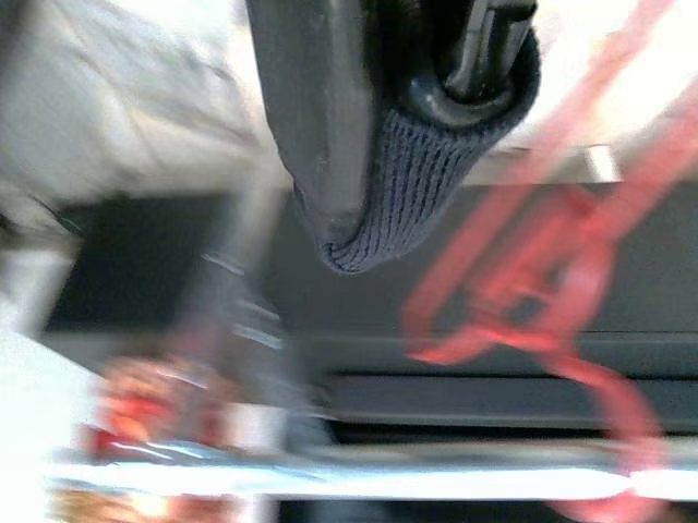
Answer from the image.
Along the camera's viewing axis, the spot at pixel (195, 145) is 986 mm out.
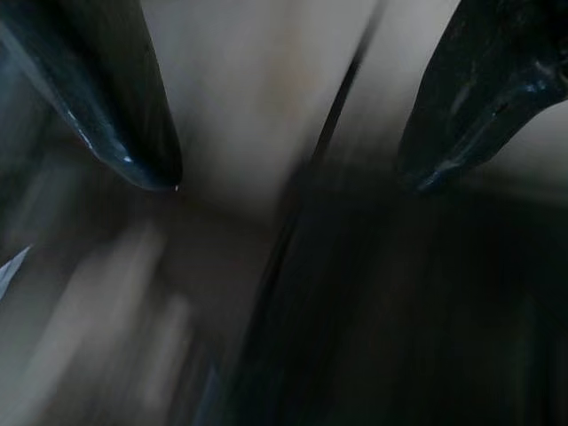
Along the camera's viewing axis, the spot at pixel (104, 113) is 65 mm out.
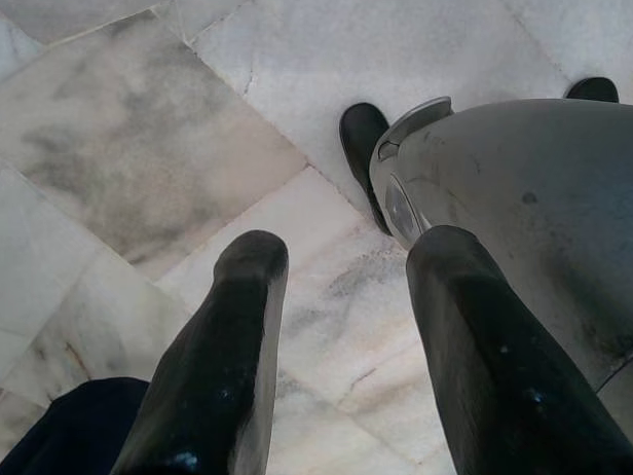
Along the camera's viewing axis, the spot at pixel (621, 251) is 91 mm out.
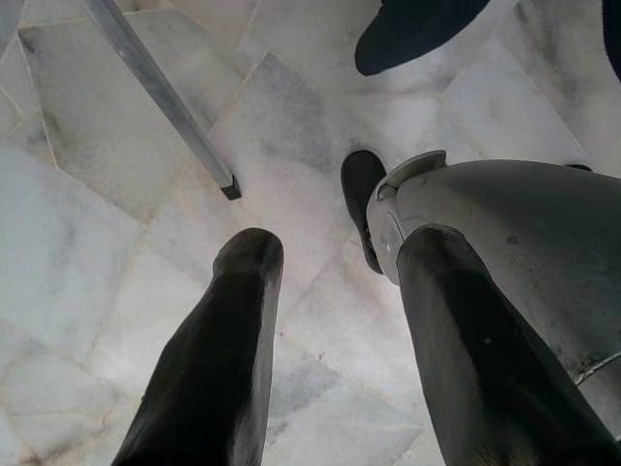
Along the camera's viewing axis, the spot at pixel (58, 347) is 643 mm out.
